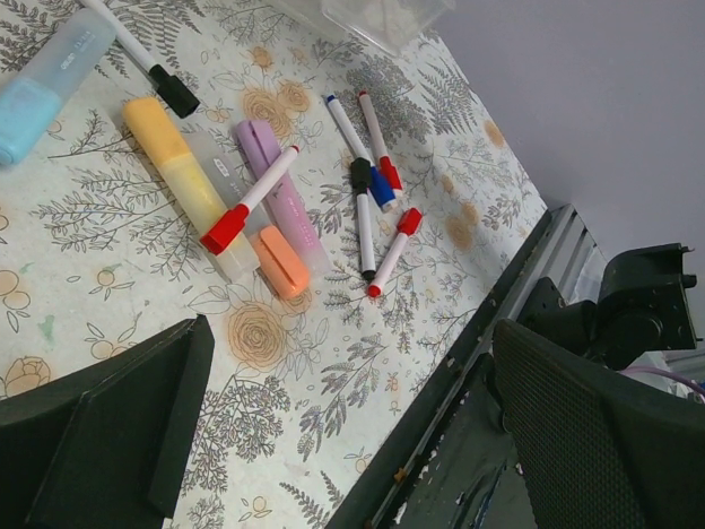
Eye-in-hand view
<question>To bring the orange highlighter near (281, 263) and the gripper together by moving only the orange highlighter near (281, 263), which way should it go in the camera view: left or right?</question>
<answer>right</answer>
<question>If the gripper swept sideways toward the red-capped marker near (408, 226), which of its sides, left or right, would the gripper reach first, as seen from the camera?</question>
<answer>left</answer>
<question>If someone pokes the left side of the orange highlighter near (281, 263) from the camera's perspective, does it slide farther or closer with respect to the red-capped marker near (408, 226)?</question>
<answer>closer</answer>
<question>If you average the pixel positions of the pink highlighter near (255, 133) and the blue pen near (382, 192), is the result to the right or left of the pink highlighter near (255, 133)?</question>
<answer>right</answer>
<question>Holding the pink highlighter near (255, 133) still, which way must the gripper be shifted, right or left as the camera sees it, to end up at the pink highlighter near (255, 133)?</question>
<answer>left</answer>
